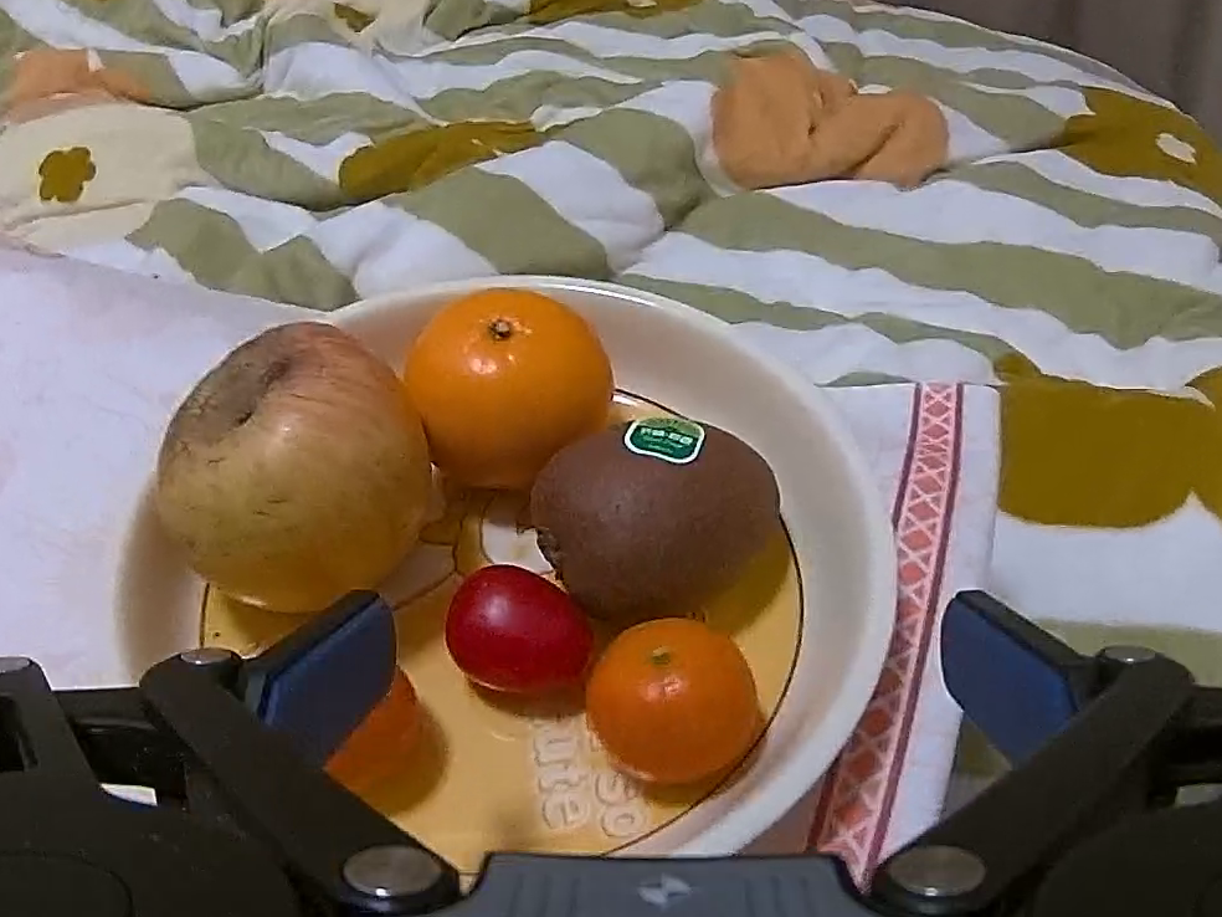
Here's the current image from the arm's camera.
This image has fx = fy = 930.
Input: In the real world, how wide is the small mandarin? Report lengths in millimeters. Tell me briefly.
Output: My estimate is 39 millimeters.
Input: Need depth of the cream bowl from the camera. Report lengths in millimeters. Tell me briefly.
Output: The depth is 234 millimeters.
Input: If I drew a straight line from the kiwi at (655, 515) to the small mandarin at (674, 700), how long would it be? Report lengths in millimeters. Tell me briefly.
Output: About 46 millimeters apart.
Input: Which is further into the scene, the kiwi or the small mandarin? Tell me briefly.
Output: Looks like the kiwi.
